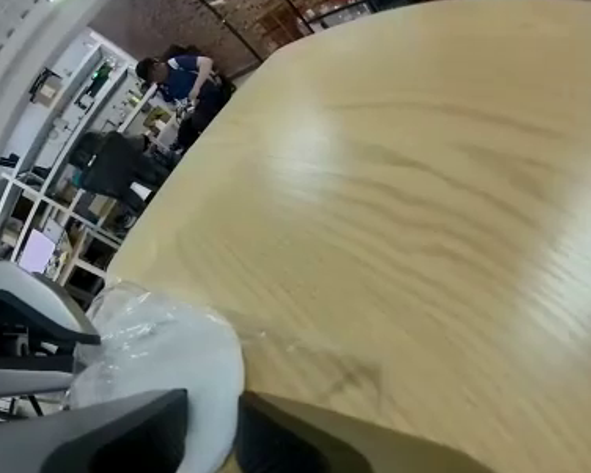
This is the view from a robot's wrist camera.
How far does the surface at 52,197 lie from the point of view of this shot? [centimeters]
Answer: roughly 199.5 cm
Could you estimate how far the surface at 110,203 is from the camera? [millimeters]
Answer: roughly 2368 mm
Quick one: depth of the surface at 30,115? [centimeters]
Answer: roughly 204.2 cm
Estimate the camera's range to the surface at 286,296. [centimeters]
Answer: roughly 12.9 cm
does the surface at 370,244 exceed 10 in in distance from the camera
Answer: no
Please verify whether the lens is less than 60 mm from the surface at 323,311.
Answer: no
